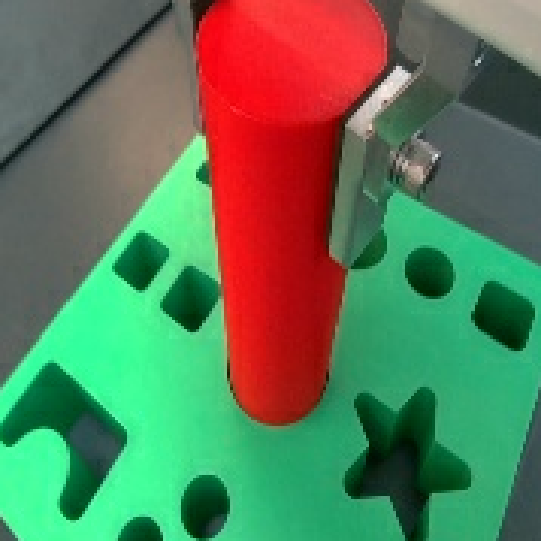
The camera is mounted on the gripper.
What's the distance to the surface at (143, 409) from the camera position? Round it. approx. 23 centimeters
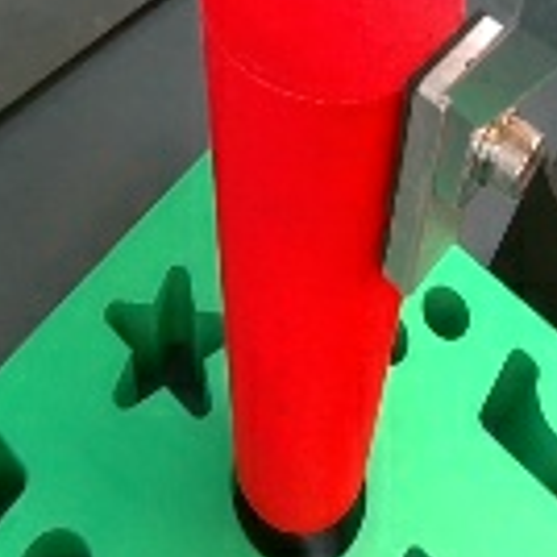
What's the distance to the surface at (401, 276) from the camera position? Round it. approx. 13 centimeters
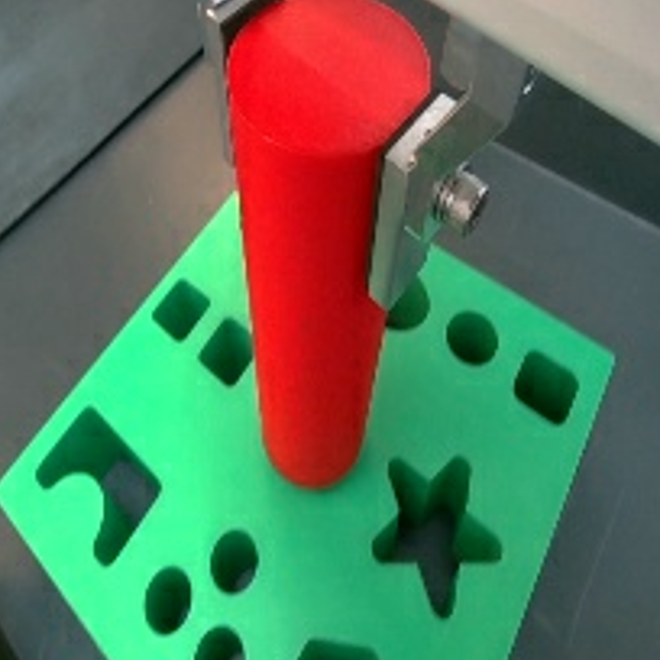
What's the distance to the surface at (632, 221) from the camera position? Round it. approx. 37 centimeters
